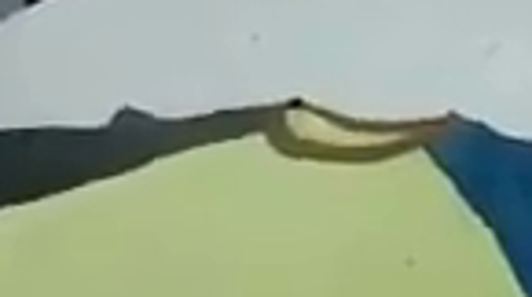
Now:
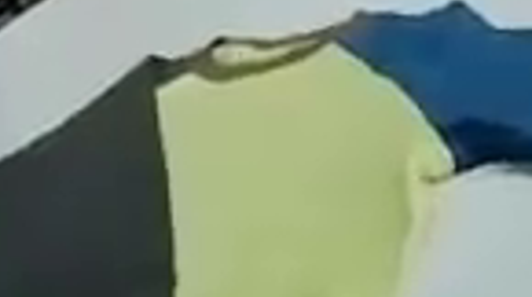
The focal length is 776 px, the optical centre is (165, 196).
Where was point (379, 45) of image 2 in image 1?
[473, 169]
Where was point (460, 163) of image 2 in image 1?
out of view
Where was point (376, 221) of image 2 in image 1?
out of view
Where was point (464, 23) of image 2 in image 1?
out of view
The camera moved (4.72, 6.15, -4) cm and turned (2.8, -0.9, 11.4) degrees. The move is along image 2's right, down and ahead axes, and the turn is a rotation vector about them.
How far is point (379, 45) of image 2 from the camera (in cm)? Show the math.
Same point in image 1: (473, 169)
Lens distortion: too large to triangulate
Estimated depth ≈ 45.5 cm
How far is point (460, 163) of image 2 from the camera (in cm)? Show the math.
Same point in image 1: out of view, so can't triangulate
Estimated depth ≈ 32.0 cm
